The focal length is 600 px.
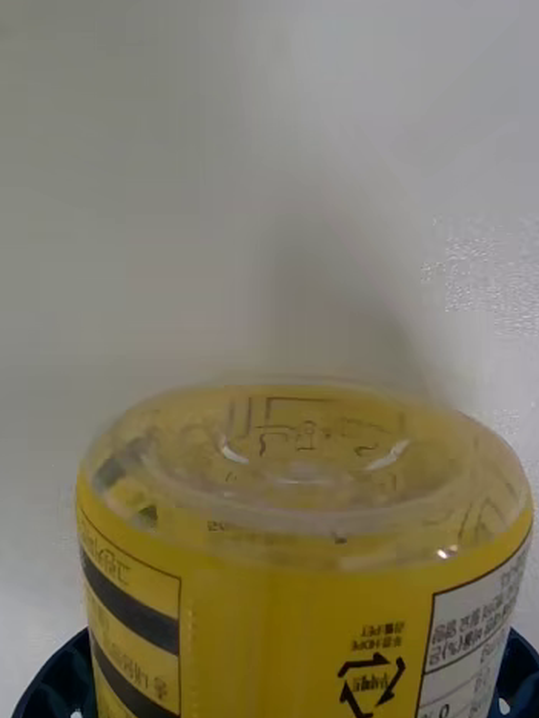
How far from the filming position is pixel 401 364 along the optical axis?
126 millimetres

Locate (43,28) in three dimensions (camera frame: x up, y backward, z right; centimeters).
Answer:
(6.2, -12.1, -4.3)

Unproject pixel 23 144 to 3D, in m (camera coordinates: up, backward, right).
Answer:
(0.042, -0.126, -0.049)

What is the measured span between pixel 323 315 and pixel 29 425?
70mm

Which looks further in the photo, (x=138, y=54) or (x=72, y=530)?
(x=72, y=530)

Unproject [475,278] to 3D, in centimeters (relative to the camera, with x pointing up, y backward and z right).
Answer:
(1.6, -12.2, 4.2)

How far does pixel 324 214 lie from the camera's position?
123 mm

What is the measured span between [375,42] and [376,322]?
52 millimetres

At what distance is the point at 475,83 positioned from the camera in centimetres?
11.5

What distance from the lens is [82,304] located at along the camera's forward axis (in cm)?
13.1

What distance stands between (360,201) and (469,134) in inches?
0.94

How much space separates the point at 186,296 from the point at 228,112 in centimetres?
3.6

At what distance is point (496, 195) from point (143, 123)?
0.07 meters

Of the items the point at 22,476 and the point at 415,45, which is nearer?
the point at 415,45

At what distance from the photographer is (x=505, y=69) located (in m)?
0.11

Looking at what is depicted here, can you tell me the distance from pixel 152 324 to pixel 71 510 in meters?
0.05

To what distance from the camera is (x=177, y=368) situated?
0.430ft

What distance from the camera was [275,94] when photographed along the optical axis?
0.12 metres

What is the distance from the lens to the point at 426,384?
126 millimetres

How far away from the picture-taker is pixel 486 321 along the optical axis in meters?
0.12
